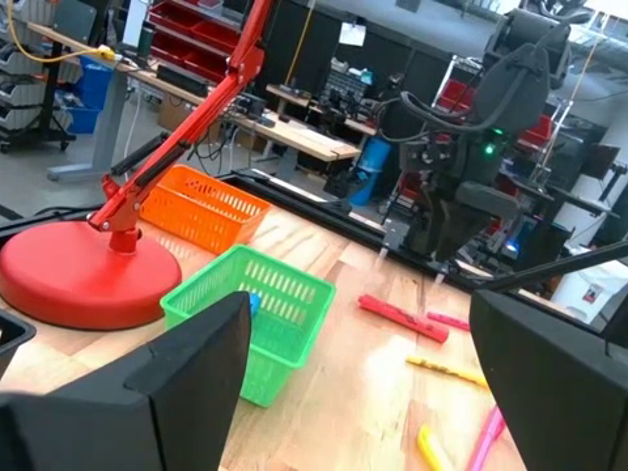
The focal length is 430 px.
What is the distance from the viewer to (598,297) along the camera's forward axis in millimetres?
3690

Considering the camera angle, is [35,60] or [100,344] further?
[35,60]

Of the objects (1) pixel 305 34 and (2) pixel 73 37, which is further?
(1) pixel 305 34

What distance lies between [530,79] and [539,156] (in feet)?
15.40

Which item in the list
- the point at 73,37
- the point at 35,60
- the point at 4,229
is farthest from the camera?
the point at 35,60

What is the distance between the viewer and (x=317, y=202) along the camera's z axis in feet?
2.83

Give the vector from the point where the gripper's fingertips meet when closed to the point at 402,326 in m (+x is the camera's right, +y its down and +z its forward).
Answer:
(0.100, 0.097, 0.430)

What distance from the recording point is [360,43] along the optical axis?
200.50 inches

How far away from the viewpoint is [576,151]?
436.8 cm

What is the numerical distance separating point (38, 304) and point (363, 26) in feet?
17.99

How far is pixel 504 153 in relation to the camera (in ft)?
1.50

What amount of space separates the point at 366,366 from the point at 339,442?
11.5 centimetres

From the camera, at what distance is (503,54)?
0.44 m

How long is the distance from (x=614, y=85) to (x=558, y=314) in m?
4.75

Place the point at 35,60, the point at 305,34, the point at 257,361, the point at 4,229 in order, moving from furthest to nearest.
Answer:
the point at 305,34 > the point at 35,60 > the point at 4,229 > the point at 257,361

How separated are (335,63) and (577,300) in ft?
12.25

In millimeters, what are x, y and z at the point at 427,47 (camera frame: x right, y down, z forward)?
(1316, -2182, 4889)

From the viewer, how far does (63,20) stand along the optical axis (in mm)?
2440

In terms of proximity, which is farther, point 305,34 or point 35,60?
point 305,34

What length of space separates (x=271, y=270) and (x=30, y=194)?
248.6 centimetres

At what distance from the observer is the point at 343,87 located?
5.17 m

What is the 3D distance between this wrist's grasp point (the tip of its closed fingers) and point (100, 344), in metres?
0.29

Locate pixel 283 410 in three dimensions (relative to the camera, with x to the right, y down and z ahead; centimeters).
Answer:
(-2.5, 14.0, 33.7)

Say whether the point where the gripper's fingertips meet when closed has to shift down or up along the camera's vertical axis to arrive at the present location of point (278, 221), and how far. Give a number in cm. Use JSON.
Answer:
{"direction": "up", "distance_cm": 4.3}

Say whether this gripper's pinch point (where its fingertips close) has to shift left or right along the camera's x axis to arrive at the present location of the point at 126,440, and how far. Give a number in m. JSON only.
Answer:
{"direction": "left", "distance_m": 0.036}

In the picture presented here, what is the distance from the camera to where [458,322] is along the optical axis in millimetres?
600

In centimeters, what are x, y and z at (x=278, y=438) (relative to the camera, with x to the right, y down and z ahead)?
(-2.6, 14.9, 30.9)
